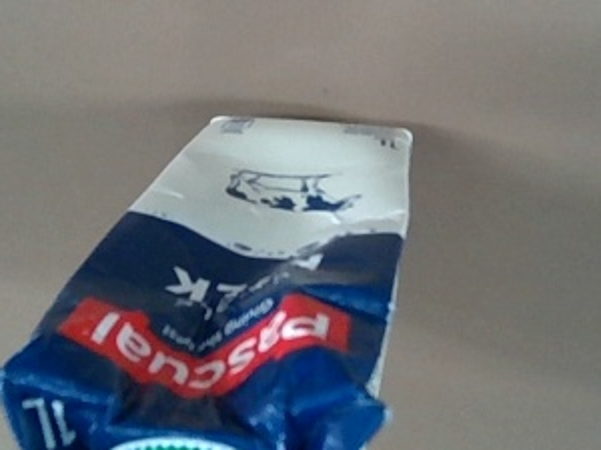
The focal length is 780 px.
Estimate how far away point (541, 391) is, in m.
0.354
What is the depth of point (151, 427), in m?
0.110
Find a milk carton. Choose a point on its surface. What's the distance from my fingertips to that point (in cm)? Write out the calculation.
Where the fingertips would meet: pixel (222, 444), depth ≈ 16.4 cm
Milk carton: pixel (229, 341), depth ≈ 12.9 cm
Ahead = object depth − fingertip depth = 12.9 − 16.4 = -3.5 cm
Right of the fingertips ≈ 0.3 cm
Down from the fingertips ≈ -3.0 cm
Total distance = √(ahead² + right² + down²) = √((-3.5)² + 0.3² + (-3.0)²) = 4.6 cm
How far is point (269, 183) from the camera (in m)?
0.198
